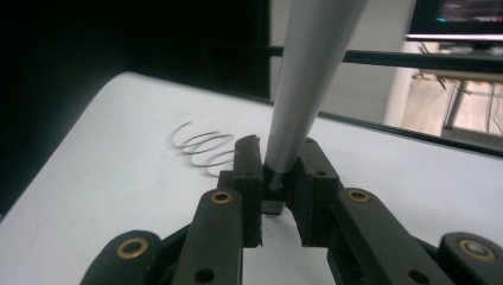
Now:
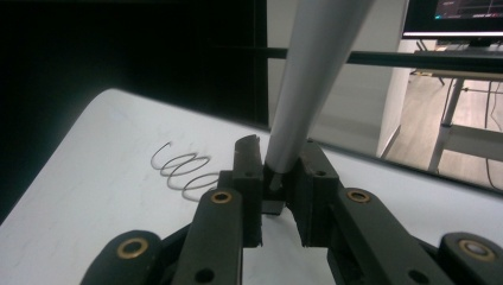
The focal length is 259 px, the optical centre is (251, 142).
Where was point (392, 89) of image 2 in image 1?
[394, 91]
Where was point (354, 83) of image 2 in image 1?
[357, 84]
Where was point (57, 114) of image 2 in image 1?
[61, 105]
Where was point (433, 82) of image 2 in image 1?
[435, 86]
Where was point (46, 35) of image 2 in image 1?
[53, 25]
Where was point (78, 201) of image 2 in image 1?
[94, 180]
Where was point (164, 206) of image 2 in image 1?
[184, 183]
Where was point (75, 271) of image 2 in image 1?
[92, 247]
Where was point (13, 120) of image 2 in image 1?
[18, 110]
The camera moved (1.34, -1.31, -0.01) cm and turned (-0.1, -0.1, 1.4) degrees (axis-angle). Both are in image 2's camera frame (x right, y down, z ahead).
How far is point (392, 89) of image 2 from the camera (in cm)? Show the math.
In image 1: (394, 91)
Lens distortion: small
With the camera's turn undone = (394, 91) rotated by (0.1, 0.1, -1.4) degrees = (393, 87)
Shift in y = 87 - 89 = -2 px, too small to triangulate
Depth by eye ≈ 144.8 cm
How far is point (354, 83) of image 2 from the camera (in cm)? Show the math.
In image 1: (357, 84)
Lens distortion: small
With the camera's turn undone = (357, 84) rotated by (0.1, 0.1, -1.4) degrees = (356, 81)
Shift in x = 356 - 354 = 2 px, too small to triangulate
Depth by eye ≈ 144.1 cm
